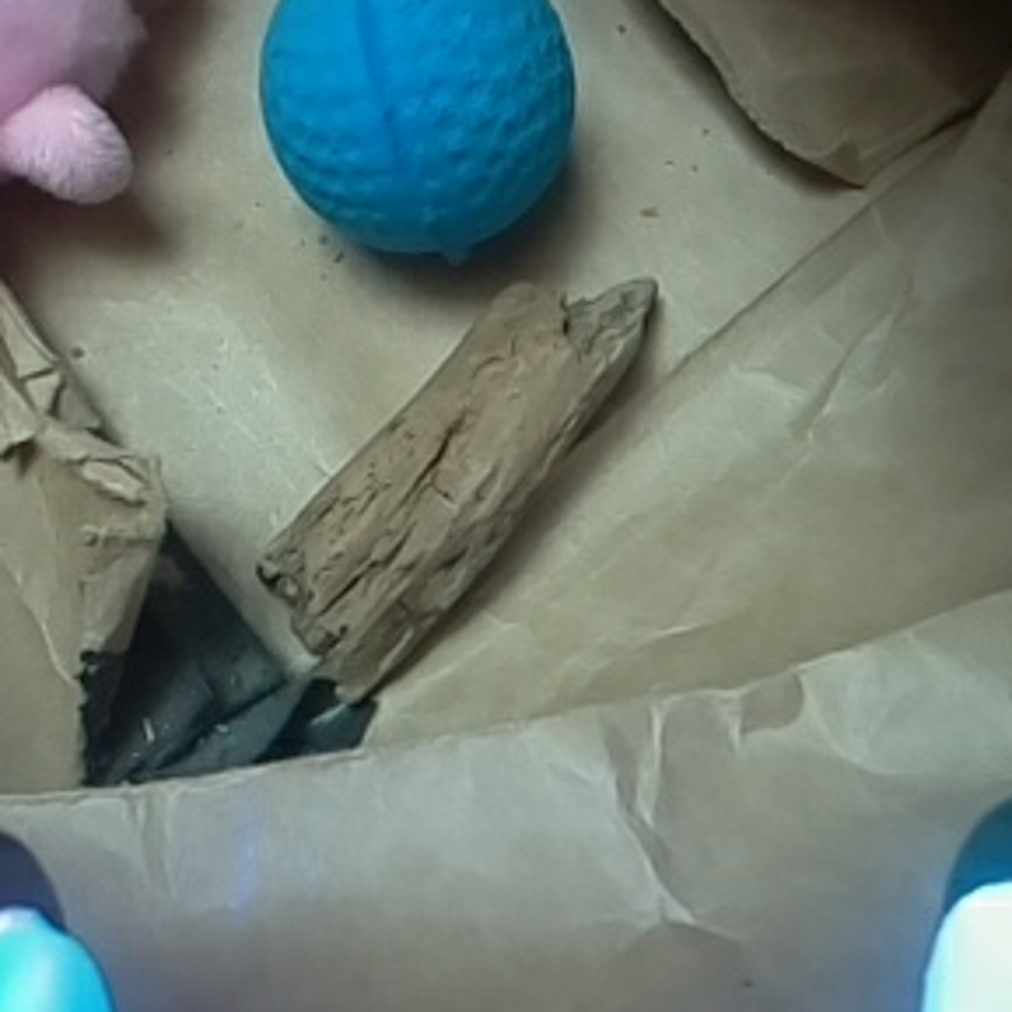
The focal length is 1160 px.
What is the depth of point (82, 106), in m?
0.14
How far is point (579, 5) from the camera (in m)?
0.17
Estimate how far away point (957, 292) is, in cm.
15.6
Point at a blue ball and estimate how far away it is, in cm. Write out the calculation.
Pixel: (418, 92)
Edges: (264, 78), (571, 103)
Size in pixels = sqrt((571 - 264)^2 + (103 - 78)^2) = 308 px
Real size ≈ 3.8 cm
Depth = focal length * real size / size in pixels = 1160 * 3.8 / 308 = 14.3 cm
